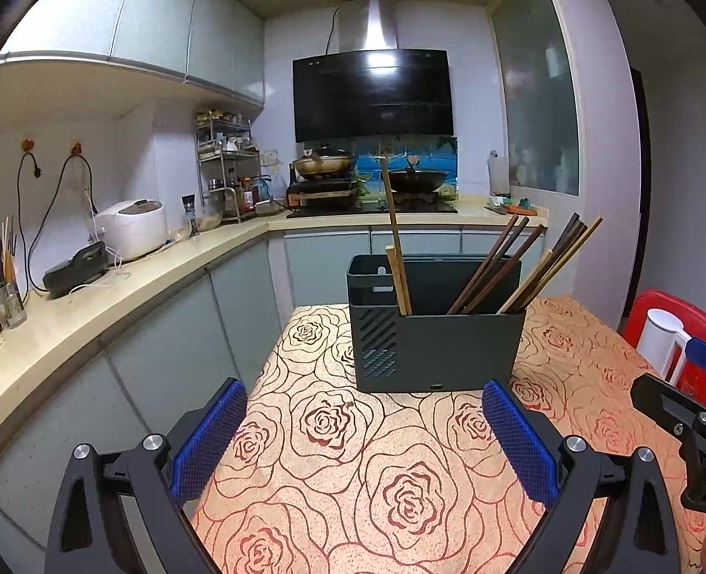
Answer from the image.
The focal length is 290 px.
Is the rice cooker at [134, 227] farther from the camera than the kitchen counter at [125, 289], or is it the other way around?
the rice cooker
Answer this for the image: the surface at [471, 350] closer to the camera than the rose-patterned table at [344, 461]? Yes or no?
no
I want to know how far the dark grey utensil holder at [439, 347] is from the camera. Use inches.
13.0 in
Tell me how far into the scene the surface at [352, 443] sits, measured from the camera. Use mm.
292 mm
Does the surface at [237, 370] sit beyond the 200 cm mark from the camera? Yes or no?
no
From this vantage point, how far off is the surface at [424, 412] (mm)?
325 mm
